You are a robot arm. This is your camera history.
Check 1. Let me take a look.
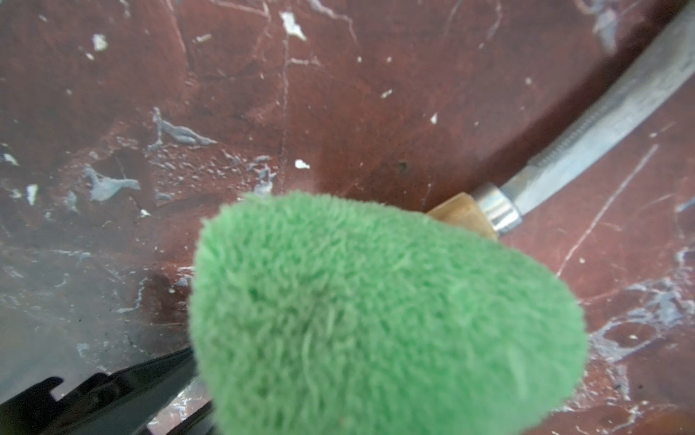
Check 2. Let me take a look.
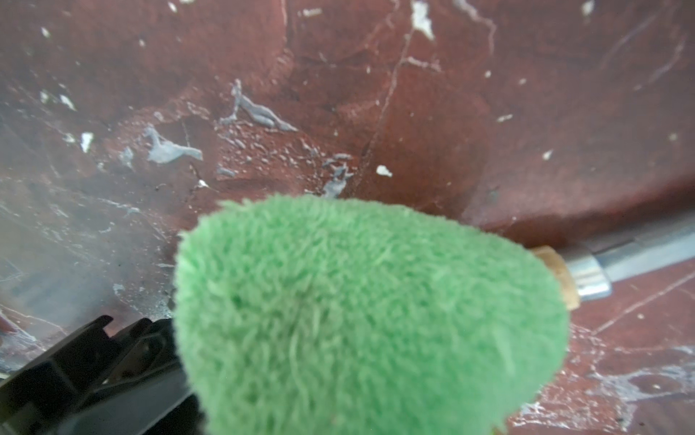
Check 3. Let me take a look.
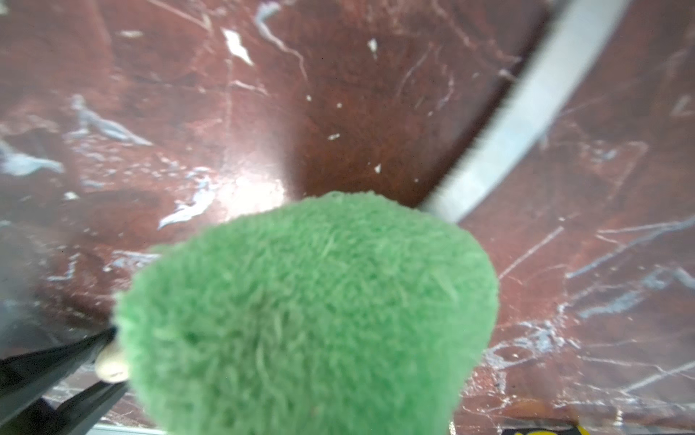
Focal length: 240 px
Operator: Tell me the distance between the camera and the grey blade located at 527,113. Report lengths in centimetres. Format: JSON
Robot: {"answer_cm": 7.1}
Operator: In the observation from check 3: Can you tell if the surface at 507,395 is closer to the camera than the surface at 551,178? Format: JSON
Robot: {"answer": false}
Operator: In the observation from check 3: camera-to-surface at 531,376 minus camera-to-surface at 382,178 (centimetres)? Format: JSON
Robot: {"answer_cm": 6.7}
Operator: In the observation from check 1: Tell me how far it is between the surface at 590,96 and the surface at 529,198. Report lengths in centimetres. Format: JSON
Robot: {"answer_cm": 3.3}
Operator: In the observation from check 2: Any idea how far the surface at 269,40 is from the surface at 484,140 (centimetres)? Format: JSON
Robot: {"answer_cm": 7.1}
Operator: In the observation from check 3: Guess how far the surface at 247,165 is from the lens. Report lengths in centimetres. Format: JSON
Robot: {"answer_cm": 8.7}
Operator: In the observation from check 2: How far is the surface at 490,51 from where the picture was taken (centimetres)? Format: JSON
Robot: {"answer_cm": 6.4}
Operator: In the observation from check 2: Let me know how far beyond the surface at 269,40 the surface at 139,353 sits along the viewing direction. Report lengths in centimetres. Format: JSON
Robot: {"answer_cm": 5.0}
